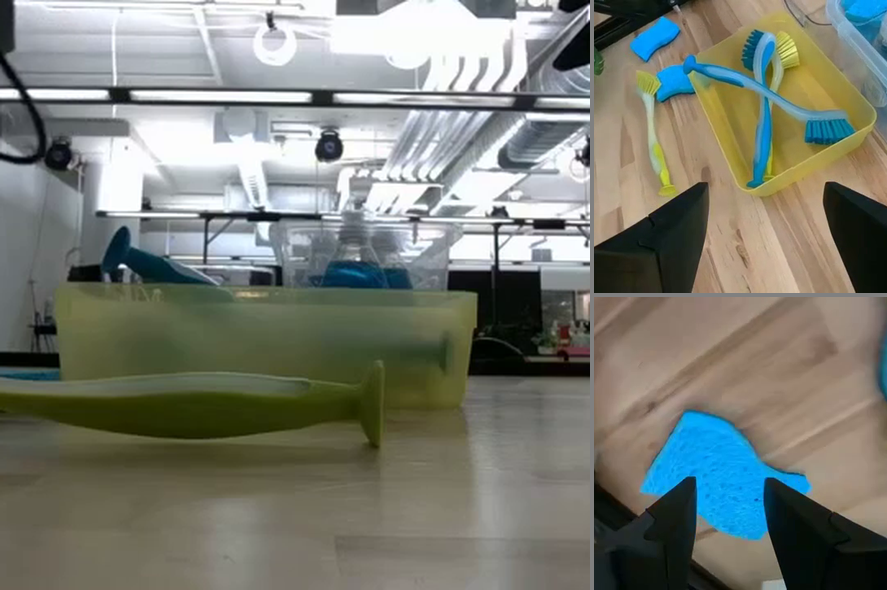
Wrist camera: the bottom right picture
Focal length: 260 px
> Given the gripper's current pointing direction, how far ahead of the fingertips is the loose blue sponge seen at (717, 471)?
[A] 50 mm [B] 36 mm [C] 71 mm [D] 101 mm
[C]
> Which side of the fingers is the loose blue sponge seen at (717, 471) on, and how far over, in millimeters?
Left: 6 mm
